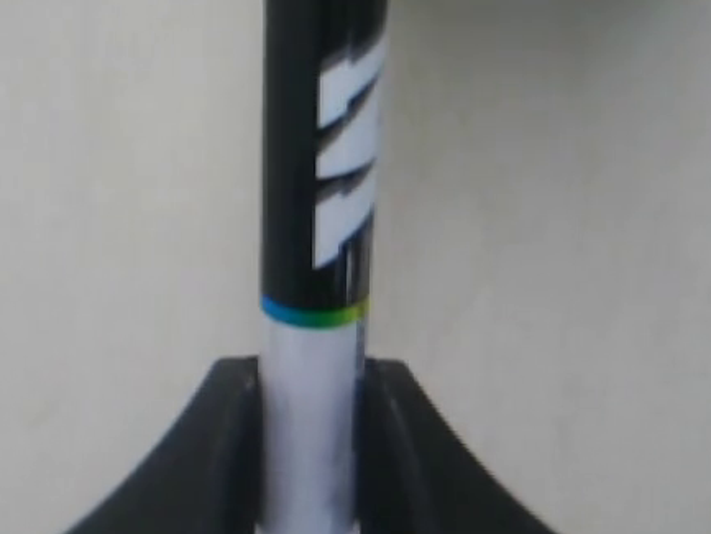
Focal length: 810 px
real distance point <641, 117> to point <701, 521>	7.4 cm
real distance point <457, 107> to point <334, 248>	5.1 cm
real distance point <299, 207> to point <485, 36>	5.6 cm
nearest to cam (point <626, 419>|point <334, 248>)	Point <334, 248>
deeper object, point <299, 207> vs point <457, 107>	Point <457, 107>
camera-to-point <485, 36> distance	12.9 cm
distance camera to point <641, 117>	13.2 cm
